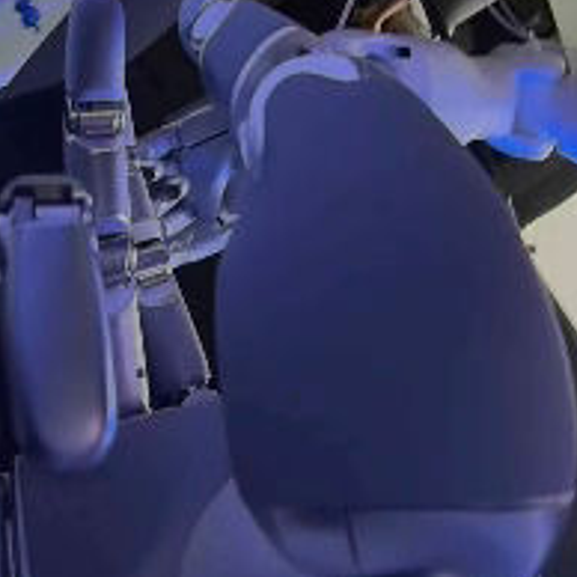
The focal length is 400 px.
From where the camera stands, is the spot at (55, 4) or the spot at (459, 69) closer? the spot at (55, 4)
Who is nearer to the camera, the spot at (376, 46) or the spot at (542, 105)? the spot at (376, 46)
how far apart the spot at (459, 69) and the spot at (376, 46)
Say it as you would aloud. one hundred millimetres
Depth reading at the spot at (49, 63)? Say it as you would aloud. three hundred seventy-one millimetres
